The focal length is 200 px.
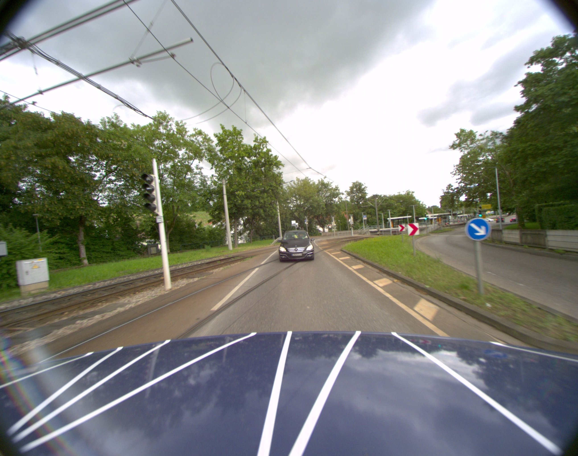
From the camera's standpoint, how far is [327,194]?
5106 centimetres

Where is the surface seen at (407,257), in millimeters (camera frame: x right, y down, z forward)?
(5418, 1251, 9332)

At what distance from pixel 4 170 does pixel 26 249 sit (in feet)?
27.2

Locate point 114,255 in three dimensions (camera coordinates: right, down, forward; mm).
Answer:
(-16080, 2290, 18600)

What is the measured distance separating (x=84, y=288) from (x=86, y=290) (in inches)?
10.0

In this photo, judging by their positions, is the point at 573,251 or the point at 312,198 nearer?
the point at 573,251

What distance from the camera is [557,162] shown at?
9015mm

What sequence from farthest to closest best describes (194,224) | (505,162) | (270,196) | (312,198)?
(312,198)
(194,224)
(270,196)
(505,162)

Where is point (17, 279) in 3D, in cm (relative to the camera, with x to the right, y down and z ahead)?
(-931, 169, 694)

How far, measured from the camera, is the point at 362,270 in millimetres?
8483

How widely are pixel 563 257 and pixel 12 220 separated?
101 feet

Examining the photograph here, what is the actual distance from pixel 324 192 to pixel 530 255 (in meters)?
46.4

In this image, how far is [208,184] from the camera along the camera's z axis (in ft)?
74.5

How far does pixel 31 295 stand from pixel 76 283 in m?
1.73

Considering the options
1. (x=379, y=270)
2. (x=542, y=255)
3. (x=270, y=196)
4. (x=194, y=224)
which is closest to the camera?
(x=379, y=270)

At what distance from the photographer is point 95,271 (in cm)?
1112

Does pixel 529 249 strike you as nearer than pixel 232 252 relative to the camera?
Yes

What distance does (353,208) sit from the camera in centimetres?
6280

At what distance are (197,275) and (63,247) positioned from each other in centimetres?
1365

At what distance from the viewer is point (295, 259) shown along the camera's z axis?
9.62 meters

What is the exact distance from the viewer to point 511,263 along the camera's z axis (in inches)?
352

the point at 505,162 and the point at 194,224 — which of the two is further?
the point at 194,224

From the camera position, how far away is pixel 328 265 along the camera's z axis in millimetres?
10139
